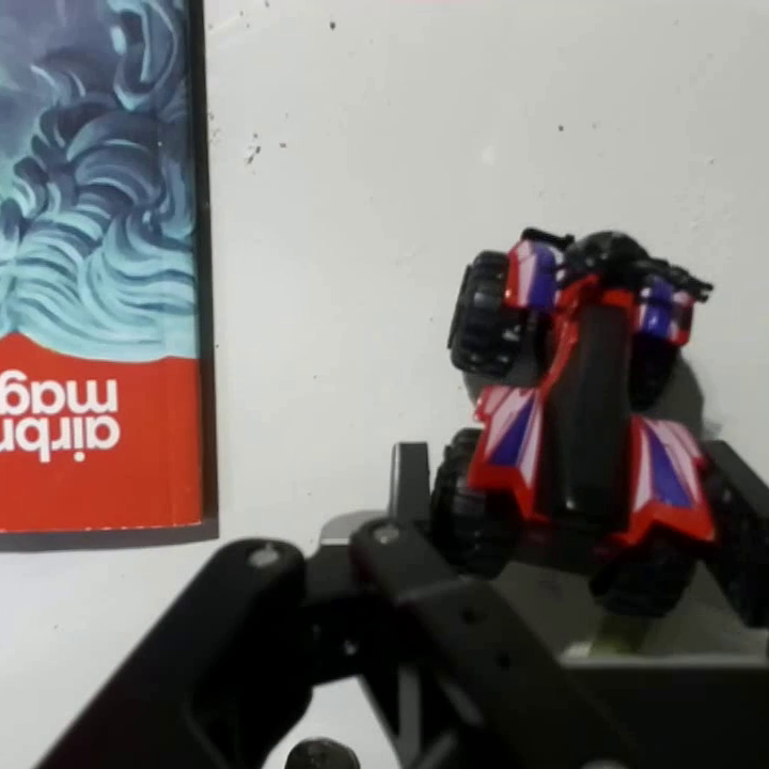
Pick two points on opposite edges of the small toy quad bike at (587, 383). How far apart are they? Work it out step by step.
Physical size ≈ 7.0 cm
Opposite edges: (567, 569), (604, 232)
Size in pixels = sqrt((604 - 567)^2 + (569 - 232)^2) = 339 px
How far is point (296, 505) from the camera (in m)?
0.211
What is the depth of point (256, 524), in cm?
21.1
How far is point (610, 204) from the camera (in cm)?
20.9
